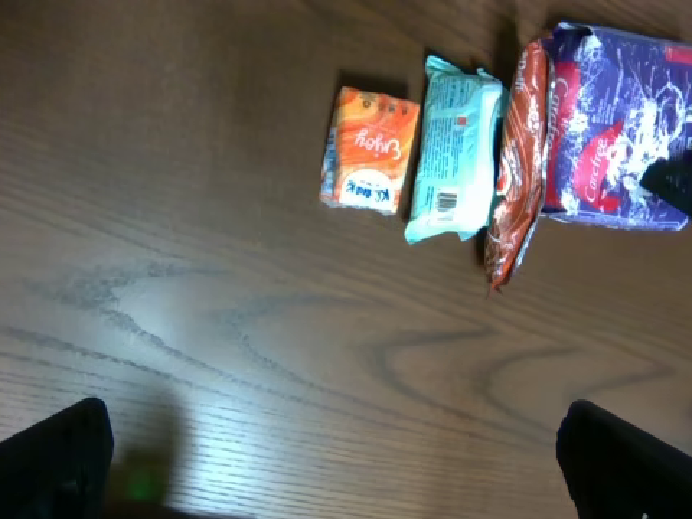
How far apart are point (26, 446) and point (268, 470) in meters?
0.314

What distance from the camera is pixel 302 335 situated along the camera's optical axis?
34.3 cm

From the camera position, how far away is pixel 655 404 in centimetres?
43.7

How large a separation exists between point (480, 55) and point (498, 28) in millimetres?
24

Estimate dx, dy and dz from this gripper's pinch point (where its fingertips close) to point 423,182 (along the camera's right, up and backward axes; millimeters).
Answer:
(56, 86, -225)

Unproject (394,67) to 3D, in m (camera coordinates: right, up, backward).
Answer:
(0.034, 0.135, -0.328)

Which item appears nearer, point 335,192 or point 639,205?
point 335,192

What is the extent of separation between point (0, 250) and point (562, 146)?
367 mm

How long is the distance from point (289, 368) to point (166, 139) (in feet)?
0.593

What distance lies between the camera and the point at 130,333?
0.314m

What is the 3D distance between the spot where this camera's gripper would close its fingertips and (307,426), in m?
0.279

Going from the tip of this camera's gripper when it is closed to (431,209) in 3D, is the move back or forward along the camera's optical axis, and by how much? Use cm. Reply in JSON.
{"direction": "forward", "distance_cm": 22.5}

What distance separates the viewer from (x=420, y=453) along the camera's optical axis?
38.4cm

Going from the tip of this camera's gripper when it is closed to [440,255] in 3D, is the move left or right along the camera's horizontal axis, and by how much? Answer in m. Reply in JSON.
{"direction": "right", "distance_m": 0.075}

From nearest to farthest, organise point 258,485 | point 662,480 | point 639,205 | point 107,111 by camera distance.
1. point 662,480
2. point 107,111
3. point 639,205
4. point 258,485

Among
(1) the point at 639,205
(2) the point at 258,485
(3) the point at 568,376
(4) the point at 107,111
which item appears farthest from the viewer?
(3) the point at 568,376

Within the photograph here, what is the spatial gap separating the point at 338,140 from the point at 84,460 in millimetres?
248

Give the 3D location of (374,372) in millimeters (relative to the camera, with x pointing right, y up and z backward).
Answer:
(21, -87, -363)

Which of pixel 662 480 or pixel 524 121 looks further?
pixel 524 121

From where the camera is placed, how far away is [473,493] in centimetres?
40.5

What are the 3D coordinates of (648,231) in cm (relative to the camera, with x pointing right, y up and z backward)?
(25.7, 2.4, -40.3)

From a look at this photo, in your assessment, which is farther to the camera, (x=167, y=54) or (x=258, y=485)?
(x=258, y=485)

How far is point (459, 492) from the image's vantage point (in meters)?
0.401

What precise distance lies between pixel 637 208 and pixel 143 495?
40.7 cm

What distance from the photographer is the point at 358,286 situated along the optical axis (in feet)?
1.141

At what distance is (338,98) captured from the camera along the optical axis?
0.992 ft

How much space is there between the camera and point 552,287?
0.389 m
